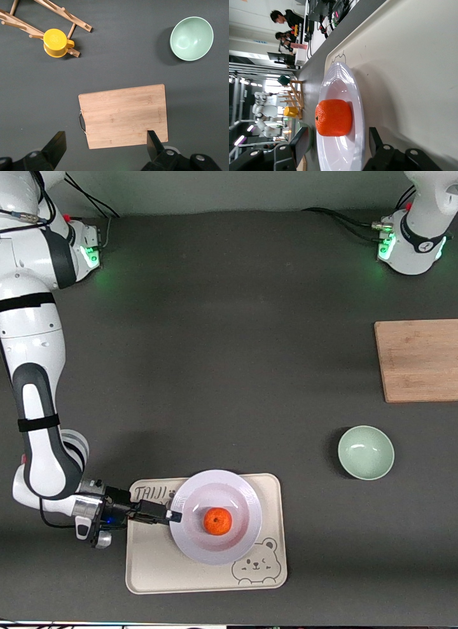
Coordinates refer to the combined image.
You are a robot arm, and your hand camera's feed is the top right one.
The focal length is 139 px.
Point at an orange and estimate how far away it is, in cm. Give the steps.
Location: (334, 118)
Edges: (315, 117), (352, 117)
Size in pixels = 352 - 315 = 37 px
True size: about 6.2 cm
Distance = focal length * true size / size in pixels = 139 * 6.2 / 37 = 23.3 cm
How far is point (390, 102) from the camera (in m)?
0.165
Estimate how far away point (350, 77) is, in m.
0.182
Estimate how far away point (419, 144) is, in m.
0.126
